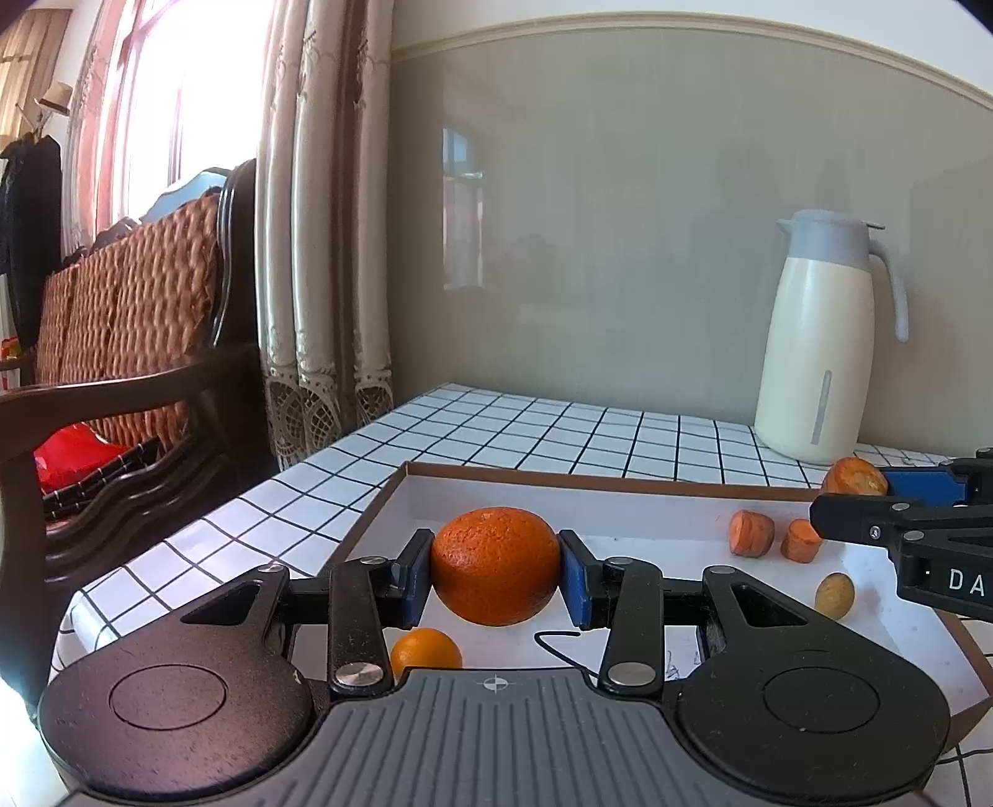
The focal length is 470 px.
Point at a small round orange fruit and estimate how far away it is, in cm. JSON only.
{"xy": [494, 559], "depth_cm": 12.5}
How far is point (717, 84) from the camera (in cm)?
42.9
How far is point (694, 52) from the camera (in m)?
0.422
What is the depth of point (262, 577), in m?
0.088
